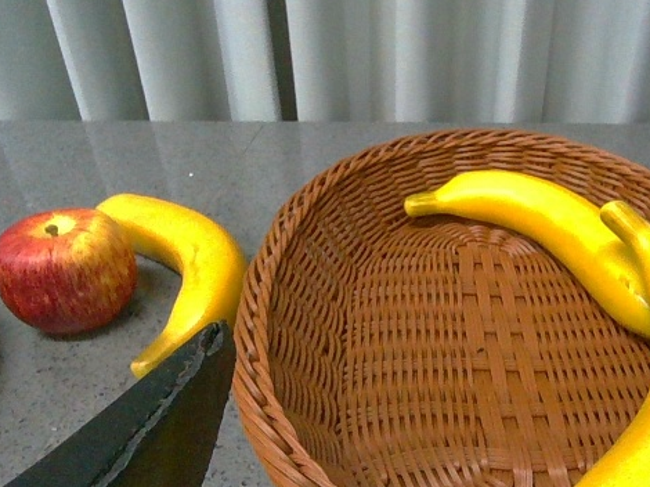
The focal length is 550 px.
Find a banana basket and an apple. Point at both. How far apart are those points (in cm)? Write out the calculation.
Banana basket: pixel (432, 378), depth: about 28.2 cm
Apple: pixel (64, 263), depth: about 29.9 cm
Gap across the image: about 20.8 cm
Depth gap = 29.9 - 28.2 = 1.7 cm
Total distance = sqrt(gap across the image^2 + depth gap^2) = sqrt(20.8^2 + 1.7^2) = 20.9 cm
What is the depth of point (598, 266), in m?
0.317
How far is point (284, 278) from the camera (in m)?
0.287
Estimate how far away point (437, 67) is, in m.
0.624
